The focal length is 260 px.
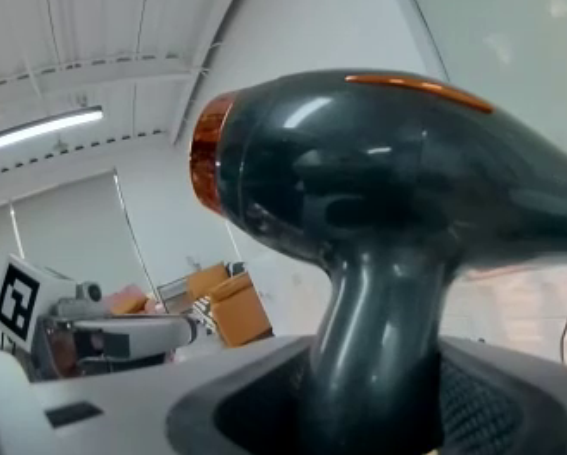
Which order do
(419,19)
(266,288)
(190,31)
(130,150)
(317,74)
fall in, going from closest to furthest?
1. (317,74)
2. (419,19)
3. (266,288)
4. (190,31)
5. (130,150)

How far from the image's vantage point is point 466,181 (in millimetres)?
66

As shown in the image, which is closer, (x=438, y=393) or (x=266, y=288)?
(x=438, y=393)

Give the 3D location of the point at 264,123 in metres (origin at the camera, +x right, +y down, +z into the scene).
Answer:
(-0.008, -0.038, 0.093)

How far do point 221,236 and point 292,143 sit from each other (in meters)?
4.109

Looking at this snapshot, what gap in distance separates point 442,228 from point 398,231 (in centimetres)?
1.5

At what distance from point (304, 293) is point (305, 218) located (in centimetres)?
122.1

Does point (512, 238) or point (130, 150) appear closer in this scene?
point (512, 238)

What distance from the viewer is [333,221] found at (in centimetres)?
8.9

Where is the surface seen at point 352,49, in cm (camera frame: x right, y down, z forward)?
(27.8, -83.7, 103.1)

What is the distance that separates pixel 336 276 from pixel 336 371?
0.105 feet

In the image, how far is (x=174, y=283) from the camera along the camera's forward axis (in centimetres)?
383.8

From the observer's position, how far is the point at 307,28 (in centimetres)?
123.6

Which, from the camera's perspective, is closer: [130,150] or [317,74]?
[317,74]

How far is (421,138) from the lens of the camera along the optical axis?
0.230ft

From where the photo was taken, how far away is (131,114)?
10.458 feet

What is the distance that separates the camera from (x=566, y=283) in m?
0.281

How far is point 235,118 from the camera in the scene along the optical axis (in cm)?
10.3

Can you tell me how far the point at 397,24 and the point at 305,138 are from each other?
114.7 centimetres

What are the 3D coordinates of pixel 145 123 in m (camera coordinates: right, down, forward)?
(-2.014, -1.411, 3.547)

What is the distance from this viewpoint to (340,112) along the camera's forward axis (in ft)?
0.268

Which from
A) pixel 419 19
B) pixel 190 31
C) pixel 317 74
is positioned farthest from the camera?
pixel 190 31

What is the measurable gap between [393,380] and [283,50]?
180.3cm
